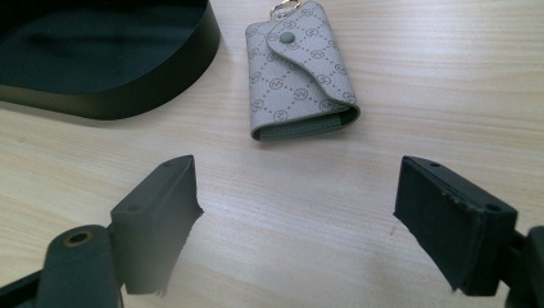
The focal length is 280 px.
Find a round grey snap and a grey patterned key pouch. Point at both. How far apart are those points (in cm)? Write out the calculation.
Round grey snap: at (288, 36), depth ≈ 18.4 cm
Grey patterned key pouch: at (303, 104), depth ≈ 16.2 cm
Offset in the image plane ≈ 5.0 cm
Depth offset = 18.4 - 16.2 = 2.2 cm
Straight-line distance = sqrt(offset in the image plane^2 + depth offset^2) = sqrt(5.0^2 + 2.2^2) = 5.5 cm
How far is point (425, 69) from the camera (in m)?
0.185
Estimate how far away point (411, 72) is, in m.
0.186
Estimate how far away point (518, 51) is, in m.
0.178
